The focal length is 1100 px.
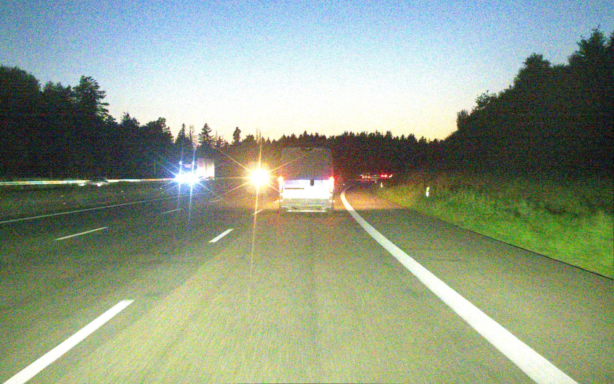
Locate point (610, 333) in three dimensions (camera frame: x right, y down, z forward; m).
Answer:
(3.03, 1.43, 10.86)

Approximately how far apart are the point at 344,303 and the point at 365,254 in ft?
27.1

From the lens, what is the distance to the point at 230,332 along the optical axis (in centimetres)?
1069

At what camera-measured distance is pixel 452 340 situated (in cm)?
1045

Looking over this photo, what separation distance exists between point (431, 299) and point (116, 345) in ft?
16.9

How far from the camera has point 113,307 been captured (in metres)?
12.5

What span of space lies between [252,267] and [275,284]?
9.14 feet

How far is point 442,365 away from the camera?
9.03m

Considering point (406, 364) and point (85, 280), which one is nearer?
point (406, 364)

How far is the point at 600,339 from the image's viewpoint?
10531 millimetres

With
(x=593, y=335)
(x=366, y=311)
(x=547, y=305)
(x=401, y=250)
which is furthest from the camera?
(x=401, y=250)

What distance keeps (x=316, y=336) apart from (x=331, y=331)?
1.27 feet

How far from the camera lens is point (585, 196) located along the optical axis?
33466mm

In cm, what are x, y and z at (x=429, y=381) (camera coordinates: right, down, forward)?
(93, 144, 818)

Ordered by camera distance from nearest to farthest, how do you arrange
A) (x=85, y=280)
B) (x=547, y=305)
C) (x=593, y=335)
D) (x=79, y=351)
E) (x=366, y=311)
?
1. (x=79, y=351)
2. (x=593, y=335)
3. (x=366, y=311)
4. (x=547, y=305)
5. (x=85, y=280)

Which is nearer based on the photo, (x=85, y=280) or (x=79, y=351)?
(x=79, y=351)

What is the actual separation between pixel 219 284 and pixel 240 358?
241 inches

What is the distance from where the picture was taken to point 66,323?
11237mm

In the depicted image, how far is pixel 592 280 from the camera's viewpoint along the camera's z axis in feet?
54.2

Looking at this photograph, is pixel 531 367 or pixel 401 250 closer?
pixel 531 367

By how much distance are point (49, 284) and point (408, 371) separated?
25.5 ft

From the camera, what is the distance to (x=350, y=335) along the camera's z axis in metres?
10.5

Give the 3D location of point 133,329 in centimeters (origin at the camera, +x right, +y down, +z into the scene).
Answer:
(-169, 138, 1079)
